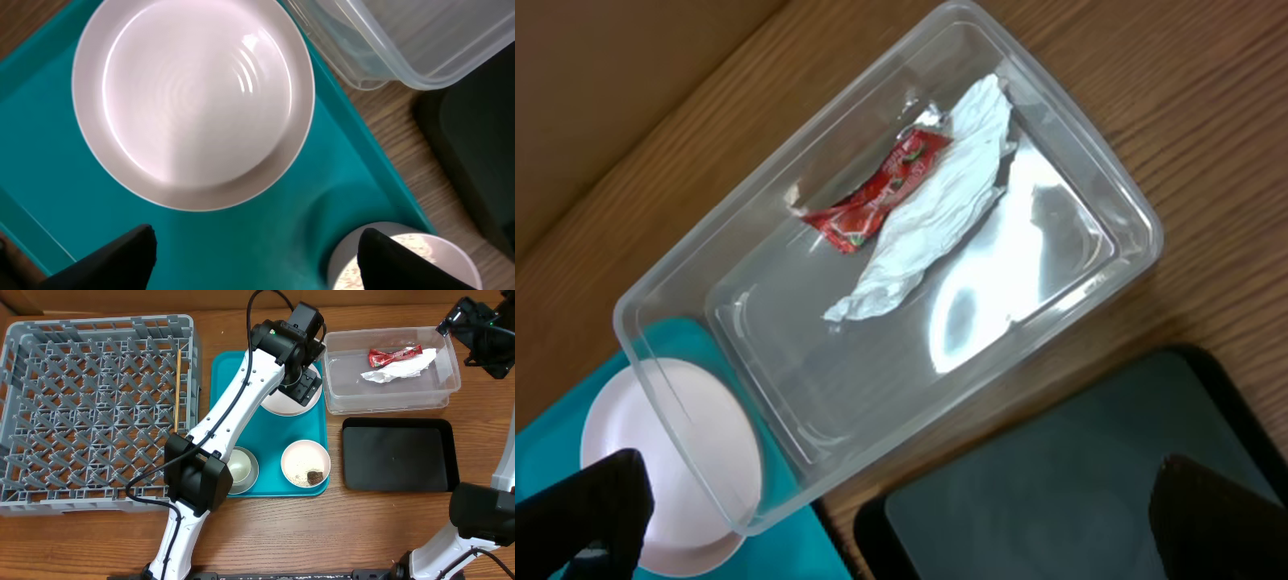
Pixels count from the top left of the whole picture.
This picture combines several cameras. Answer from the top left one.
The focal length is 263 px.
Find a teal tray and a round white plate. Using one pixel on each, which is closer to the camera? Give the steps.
Teal tray: pixel (48, 168), depth ≈ 23.8 cm
Round white plate: pixel (193, 105), depth ≈ 21.2 cm
Depths: 21.2 < 23.8
Closer: round white plate
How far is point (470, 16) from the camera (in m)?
0.212
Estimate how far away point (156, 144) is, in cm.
21.5
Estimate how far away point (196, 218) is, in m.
0.244
